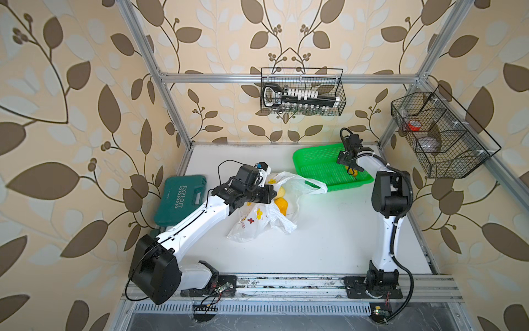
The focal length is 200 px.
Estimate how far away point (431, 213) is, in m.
0.89
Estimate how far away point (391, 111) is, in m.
0.91
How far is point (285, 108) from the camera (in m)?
0.91
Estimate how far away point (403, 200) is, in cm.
60.3
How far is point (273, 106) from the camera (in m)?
0.91
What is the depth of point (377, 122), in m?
1.15
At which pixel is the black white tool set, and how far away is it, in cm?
(274, 95), 85.5 cm
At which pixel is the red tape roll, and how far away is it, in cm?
(414, 125), 82.8 cm
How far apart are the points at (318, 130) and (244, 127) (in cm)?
43.9
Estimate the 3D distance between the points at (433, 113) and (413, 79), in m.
0.21
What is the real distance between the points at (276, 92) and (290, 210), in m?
0.53
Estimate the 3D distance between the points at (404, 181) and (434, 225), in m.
0.46
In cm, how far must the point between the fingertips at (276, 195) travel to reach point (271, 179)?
9.7
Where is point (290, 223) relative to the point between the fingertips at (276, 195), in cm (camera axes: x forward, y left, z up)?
-9.0, -4.6, -8.5
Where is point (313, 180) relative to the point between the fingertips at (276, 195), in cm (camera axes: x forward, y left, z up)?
4.2, -15.2, 5.4
